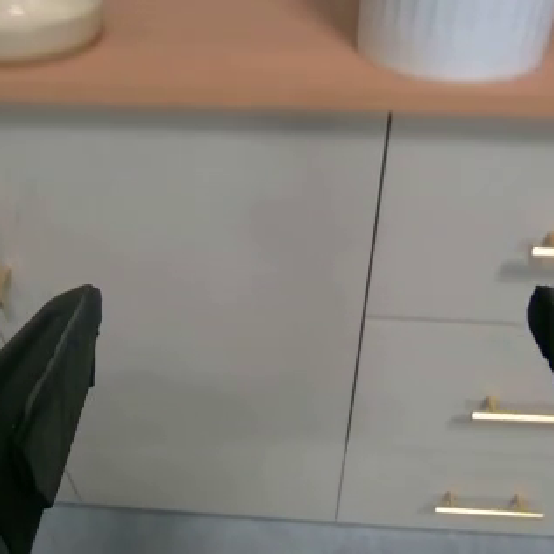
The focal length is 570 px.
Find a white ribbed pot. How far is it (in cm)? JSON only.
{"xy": [454, 35], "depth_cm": 35.5}
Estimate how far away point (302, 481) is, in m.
0.730
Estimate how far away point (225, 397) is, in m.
0.621
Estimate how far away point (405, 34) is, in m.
0.369
